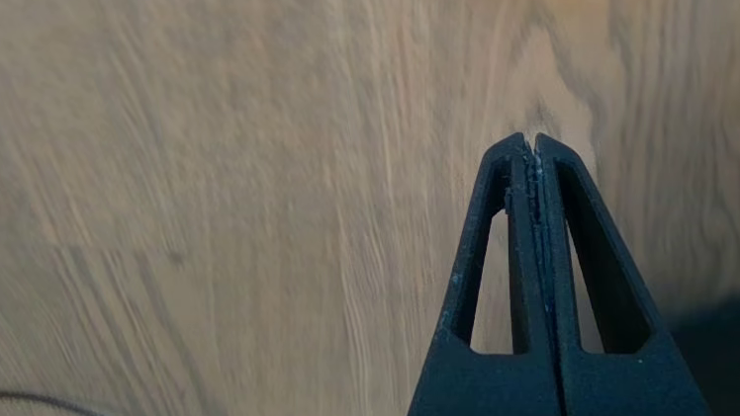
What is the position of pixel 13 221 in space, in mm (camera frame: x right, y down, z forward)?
(-304, 11, 610)

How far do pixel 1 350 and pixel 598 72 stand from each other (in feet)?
2.16

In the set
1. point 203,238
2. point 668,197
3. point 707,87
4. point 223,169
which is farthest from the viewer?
point 203,238

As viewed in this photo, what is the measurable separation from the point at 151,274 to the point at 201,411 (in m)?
0.20

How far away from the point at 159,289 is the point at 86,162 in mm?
138

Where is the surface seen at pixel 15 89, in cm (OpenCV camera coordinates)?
(-26.0, -8.9, 52.0)

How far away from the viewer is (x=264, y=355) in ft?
2.16

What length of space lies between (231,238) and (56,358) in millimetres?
282

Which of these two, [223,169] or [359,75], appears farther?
[223,169]

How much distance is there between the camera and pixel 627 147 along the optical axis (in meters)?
0.46

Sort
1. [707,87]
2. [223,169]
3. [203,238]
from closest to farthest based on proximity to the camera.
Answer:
1. [707,87]
2. [223,169]
3. [203,238]

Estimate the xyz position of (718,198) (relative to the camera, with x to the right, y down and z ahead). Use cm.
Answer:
(27.6, -0.7, 47.1)

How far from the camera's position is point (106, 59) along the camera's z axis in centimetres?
48.7

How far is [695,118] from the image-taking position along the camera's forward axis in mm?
436

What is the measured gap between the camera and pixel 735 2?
0.39m

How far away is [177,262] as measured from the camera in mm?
599

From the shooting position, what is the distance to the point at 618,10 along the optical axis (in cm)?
40.3

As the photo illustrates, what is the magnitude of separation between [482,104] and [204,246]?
0.28m

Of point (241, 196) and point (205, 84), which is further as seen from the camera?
point (241, 196)

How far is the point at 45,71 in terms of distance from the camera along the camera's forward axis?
0.50m

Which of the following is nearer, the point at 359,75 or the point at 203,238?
the point at 359,75

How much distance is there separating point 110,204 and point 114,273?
8.2 centimetres

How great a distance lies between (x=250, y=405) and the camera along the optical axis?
70.9 cm
